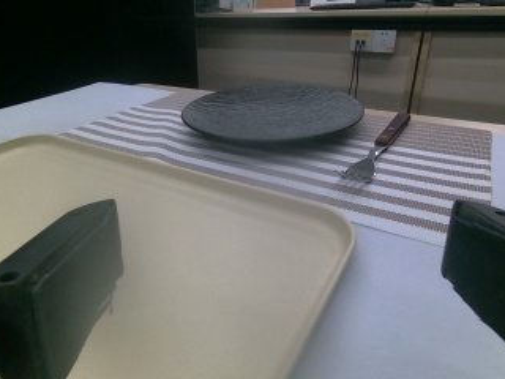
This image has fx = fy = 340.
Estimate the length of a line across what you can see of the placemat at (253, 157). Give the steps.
Actual size ~ 45.0 cm
Opposite edges: (70, 130), (490, 192)
Size in pixels = sqrt((490 - 70)**2 + (192 - 130)**2) = 425 px
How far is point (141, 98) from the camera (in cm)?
55.3
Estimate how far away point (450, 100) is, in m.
1.33
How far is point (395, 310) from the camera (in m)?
0.17
